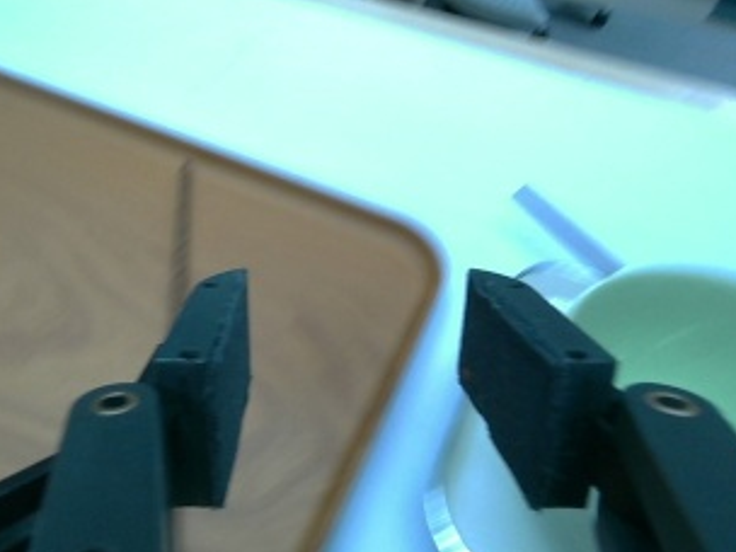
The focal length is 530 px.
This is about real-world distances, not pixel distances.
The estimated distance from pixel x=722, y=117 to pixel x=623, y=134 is 12.0 cm.
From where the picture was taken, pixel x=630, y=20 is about 201.6 cm away.
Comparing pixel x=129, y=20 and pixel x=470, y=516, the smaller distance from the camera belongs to pixel x=470, y=516.
